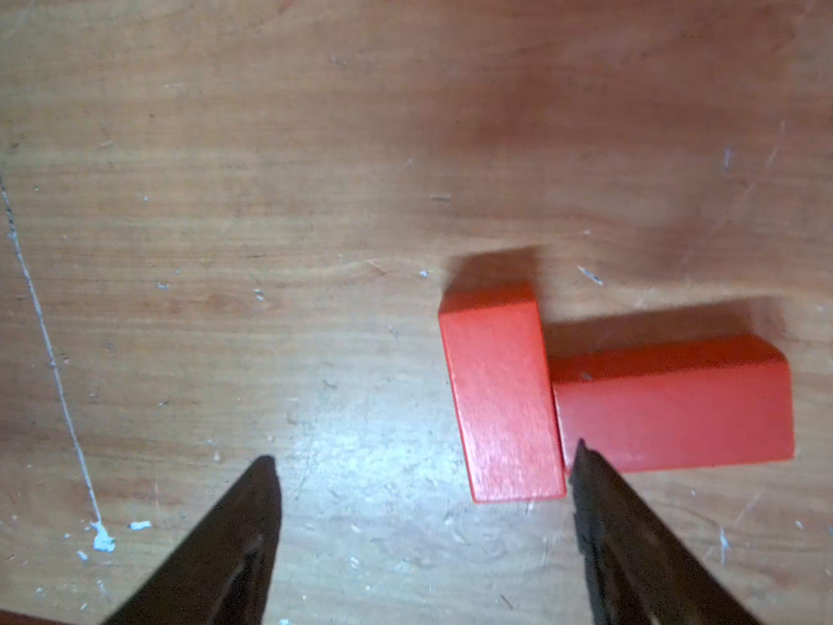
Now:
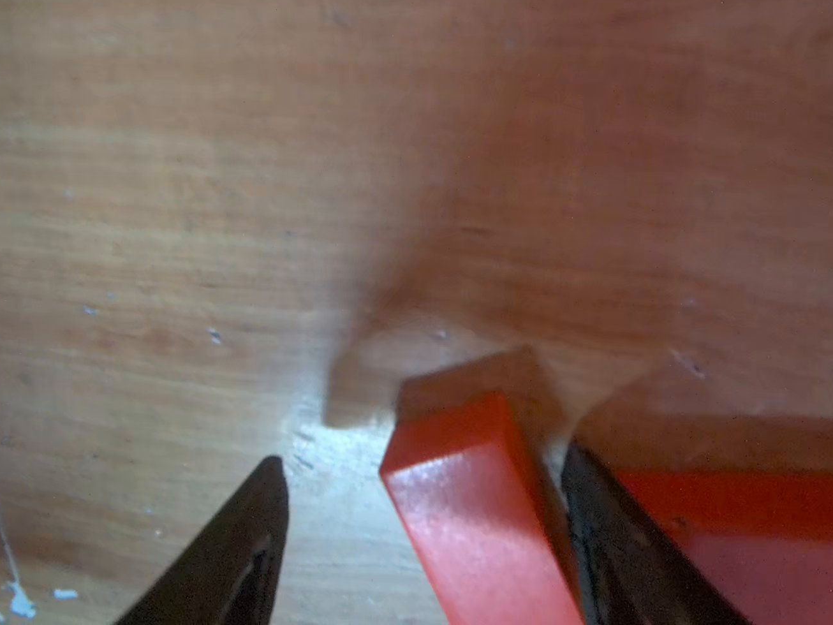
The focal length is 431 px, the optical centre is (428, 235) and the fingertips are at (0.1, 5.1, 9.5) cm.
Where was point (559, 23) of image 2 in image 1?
[484, 56]
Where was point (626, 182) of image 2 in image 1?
[536, 156]
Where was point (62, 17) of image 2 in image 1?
[142, 72]
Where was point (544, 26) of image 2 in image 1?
[474, 58]
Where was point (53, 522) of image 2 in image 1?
[130, 464]
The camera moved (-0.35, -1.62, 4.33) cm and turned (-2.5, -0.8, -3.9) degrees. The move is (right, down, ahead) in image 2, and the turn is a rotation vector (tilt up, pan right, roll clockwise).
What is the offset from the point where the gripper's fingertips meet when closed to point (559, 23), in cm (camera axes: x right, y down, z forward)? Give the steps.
Match in image 1: (484, 56)
Lens distortion: small
Corrected for the turn = (484, 56) rotated by (2.5, 0.8, 3.9) degrees = (504, 38)
Parallax in x = 504 - 559 = -55 px
Pixels from centre = 504 - 428 = 76 px
Depth = (focal length * move right - pixels from centre * move ahead) / parallax = (431 * (-0.35) - 76 * 4.33) / (-55) = (-150.85 - 329.08) / (-55) = -479.93 / (-55) = 8.7 cm
Right of the camera ~ 2.7 cm
Down from the camera ~ -4.0 cm
From the fingertips = (right, down, depth) - fingertips = (2.7, -4.0, 8.7) - (0.1, 5.1, 9.5) = (2.6, -9.1, -0.8) cm
If I closed now, would that point be between the fingertips? no
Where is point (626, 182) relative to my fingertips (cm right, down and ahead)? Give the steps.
Match in image 1: (536, 156)
Lens distortion: small
Corrected for the turn = (536, 156) rotated by (2.5, 0.8, 3.9) degrees = (549, 144)
Parallax in x = 549 - 626 = -77 px
Pixels from centre = 549 - 428 = 121 px
Depth = (focal length * move right - pixels from centre * move ahead) / parallax = (431 * (-0.35) - 121 * 4.33) / (-77) = (-150.85 - 523.93) / (-77) = -674.78 / (-77) = 8.8 cm
Right of the camera = (x - centre x) * depth / focal length = (626 - 428) * 8.8 / 431 = 4.0 cm
Down from the camera = (y - centre y) * depth / focal length = (182 - 235) * 8.8 / 431 = -1.1 cm
From the fingertips = (right, down, depth) - fingertips = (4.0, -1.1, 8.8) - (0.1, 5.1, 9.5) = (3.9, -6.2, -0.7) cm
If I closed now, would that point be between the fingertips? no
